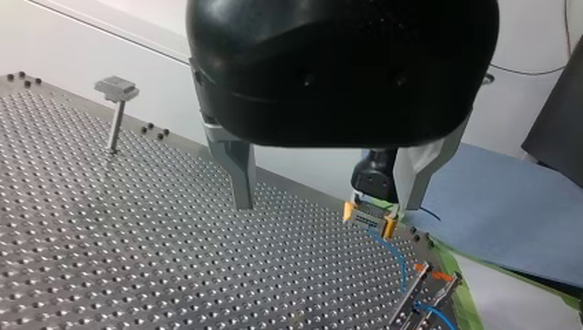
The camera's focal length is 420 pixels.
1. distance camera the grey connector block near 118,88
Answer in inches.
21.6
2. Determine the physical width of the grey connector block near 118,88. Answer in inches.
1.2
